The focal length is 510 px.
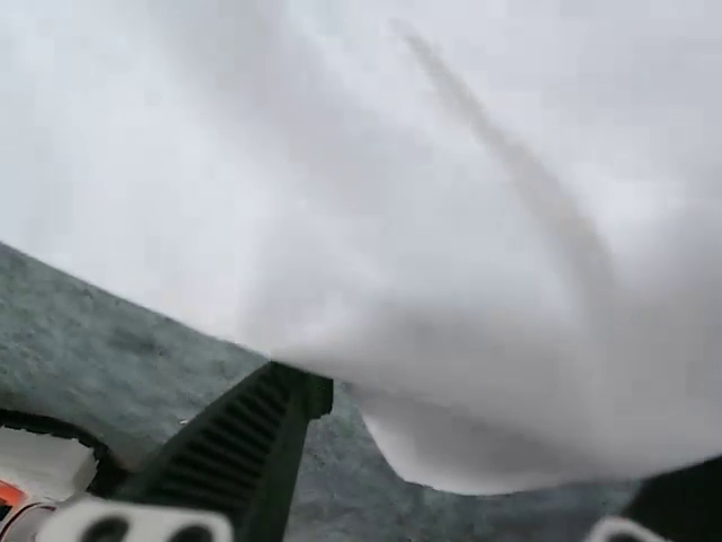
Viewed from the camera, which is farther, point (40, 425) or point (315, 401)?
point (40, 425)

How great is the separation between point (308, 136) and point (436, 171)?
23 millimetres

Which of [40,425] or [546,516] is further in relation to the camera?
[40,425]

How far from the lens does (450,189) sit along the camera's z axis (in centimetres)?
8.7

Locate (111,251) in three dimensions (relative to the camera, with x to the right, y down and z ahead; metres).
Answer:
(-0.064, -0.005, 0.124)

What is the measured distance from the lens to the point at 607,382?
10.2cm

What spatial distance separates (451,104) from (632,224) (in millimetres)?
34

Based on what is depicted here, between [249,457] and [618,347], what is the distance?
0.232ft

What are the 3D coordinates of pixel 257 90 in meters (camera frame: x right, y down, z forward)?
(-0.019, -0.030, 0.085)

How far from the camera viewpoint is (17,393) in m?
0.209

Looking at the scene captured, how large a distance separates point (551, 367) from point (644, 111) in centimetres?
5.3

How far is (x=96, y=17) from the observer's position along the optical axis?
0.084m

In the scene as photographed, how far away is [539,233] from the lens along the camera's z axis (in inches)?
3.40

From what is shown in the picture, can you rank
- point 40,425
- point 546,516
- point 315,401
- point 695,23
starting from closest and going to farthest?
point 695,23
point 315,401
point 546,516
point 40,425

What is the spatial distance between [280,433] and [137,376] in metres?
0.092

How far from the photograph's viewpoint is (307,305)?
114 mm

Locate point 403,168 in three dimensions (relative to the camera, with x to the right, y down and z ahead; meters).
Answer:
(0.005, -0.018, 0.087)

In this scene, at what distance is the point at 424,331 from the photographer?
107mm

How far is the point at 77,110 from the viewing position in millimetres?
99

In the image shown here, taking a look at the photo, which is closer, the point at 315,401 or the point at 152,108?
the point at 152,108

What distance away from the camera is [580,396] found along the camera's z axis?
0.106 m

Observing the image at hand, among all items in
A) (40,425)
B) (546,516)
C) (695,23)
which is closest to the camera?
(695,23)
